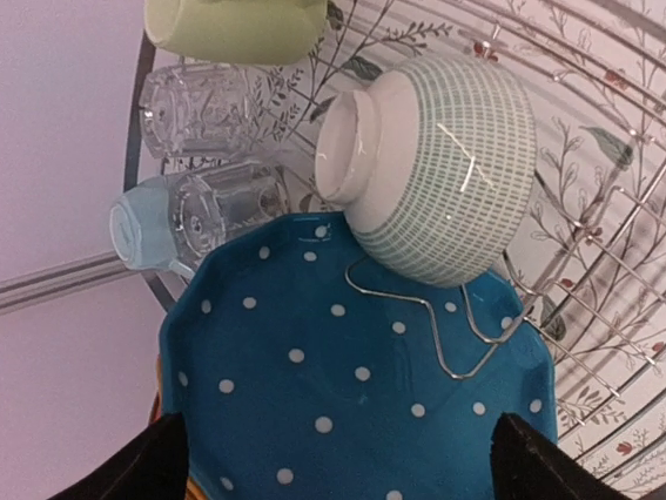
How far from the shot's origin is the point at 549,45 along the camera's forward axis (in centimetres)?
18.0

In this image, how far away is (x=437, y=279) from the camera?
0.17m

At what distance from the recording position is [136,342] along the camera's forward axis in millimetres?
478

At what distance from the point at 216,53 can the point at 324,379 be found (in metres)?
0.20

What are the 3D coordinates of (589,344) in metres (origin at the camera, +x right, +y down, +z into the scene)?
(0.156, 0.059, 0.207)

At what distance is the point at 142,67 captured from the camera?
26.0 cm

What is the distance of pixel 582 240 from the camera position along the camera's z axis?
19.8 cm

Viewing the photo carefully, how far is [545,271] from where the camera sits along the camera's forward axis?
21.7 centimetres

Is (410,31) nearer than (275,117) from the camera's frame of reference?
Yes

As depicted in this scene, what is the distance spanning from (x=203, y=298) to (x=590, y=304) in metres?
0.22

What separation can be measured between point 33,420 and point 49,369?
0.242 feet

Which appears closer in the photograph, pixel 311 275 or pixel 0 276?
pixel 311 275

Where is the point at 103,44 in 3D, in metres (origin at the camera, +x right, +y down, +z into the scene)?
(-0.245, -0.217, 0.339)

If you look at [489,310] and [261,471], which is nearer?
[261,471]

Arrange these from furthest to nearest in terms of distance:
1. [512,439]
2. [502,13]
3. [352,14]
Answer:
[352,14]
[502,13]
[512,439]

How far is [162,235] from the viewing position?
27.5 cm

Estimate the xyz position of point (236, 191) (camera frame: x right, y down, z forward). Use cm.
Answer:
(-6.1, -3.7, 24.7)

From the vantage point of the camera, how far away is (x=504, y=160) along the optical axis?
13.3 cm

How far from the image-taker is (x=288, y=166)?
34.1 cm

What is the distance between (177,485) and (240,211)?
18.3cm

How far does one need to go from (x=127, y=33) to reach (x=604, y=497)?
490mm

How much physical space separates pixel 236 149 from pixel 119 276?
379 millimetres

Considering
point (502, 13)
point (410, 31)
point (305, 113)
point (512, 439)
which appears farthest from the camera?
point (305, 113)
